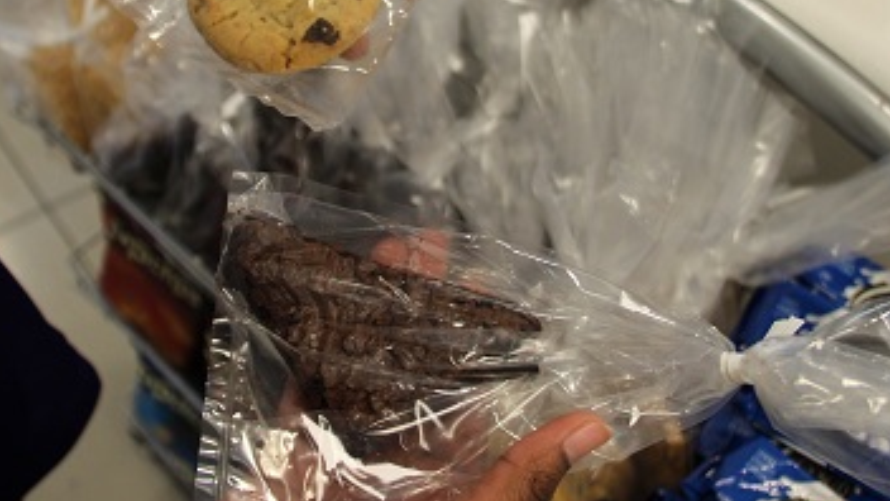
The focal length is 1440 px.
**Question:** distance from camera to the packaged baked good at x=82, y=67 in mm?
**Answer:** 747 millimetres.

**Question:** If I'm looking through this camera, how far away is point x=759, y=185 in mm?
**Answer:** 638 millimetres.

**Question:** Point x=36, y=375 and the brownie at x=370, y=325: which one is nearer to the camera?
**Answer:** The brownie at x=370, y=325.

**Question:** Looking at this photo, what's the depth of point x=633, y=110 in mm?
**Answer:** 648 millimetres.

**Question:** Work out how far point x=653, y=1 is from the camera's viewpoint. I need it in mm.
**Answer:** 643 millimetres.

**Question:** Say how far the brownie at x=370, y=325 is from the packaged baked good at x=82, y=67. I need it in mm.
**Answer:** 294 millimetres.

